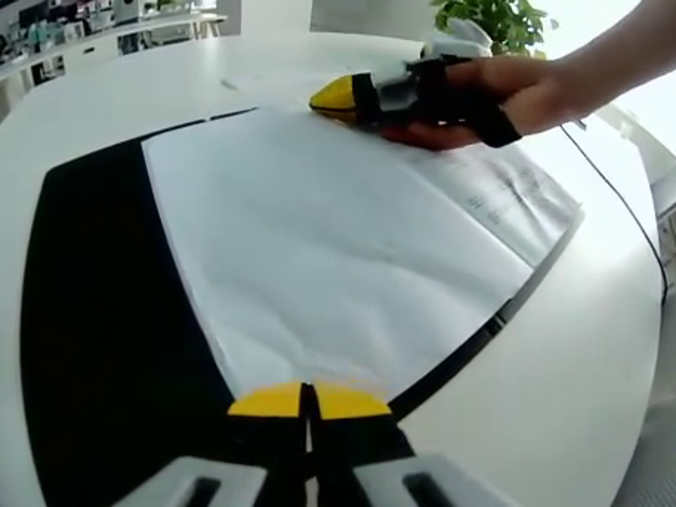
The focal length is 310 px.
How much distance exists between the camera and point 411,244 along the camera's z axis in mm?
188

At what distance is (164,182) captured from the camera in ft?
0.679

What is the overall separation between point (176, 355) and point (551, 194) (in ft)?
1.103

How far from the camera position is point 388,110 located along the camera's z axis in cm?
25.4

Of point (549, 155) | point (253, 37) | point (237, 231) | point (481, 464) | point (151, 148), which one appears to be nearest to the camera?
point (481, 464)

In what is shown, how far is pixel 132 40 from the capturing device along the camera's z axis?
264.1cm

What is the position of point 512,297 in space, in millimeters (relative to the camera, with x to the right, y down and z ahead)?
(112, 29, 175)

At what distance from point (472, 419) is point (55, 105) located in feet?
2.268

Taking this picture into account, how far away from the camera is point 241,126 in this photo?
27.7 cm

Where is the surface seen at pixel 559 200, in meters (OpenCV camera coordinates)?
(0.225, -0.050, 0.252)

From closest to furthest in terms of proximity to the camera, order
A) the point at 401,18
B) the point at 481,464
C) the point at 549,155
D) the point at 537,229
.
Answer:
1. the point at 481,464
2. the point at 537,229
3. the point at 549,155
4. the point at 401,18

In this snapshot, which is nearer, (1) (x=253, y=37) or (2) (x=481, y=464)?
(2) (x=481, y=464)

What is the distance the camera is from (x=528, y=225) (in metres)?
0.218

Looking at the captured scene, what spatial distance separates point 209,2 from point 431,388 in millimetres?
6349

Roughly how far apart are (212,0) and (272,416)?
6321 mm

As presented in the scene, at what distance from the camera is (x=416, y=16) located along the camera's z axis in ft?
7.028

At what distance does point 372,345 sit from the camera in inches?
5.57

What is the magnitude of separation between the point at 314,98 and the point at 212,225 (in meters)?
0.174

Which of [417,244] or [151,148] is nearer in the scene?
[417,244]

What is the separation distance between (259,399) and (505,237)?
0.636 ft

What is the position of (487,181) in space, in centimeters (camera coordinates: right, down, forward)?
(13.7, -6.4, 25.6)

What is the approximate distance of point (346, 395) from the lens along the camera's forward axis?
0.321ft

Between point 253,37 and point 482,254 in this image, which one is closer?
point 482,254
